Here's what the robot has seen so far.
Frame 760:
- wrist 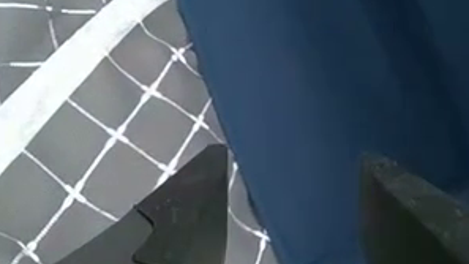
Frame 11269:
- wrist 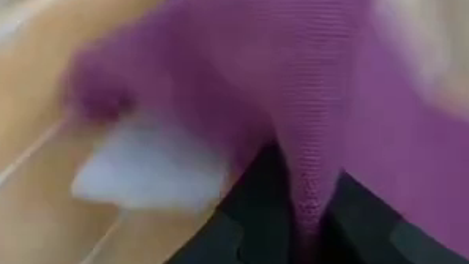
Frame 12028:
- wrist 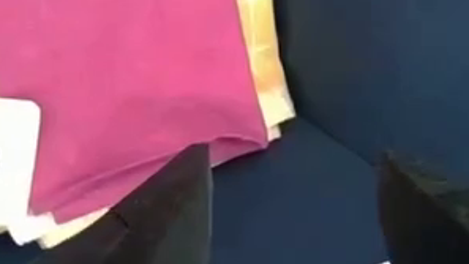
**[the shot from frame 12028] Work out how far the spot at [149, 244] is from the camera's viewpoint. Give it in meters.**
0.066m from the camera.

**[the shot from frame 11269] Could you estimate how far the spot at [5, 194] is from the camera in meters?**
It's roughly 0.162m from the lens.

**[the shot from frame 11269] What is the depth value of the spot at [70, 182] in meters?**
The depth is 0.169m.

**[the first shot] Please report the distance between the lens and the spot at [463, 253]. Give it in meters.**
Around 0.066m.

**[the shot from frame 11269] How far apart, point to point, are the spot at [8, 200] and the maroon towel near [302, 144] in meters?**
Best guess: 0.111m.

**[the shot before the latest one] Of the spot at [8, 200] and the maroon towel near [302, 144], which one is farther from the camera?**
I'd go with the spot at [8, 200].

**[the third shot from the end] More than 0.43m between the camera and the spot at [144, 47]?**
nope

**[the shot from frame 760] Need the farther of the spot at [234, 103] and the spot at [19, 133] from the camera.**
Looks like the spot at [234, 103].

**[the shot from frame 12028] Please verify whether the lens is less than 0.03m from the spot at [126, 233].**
nope

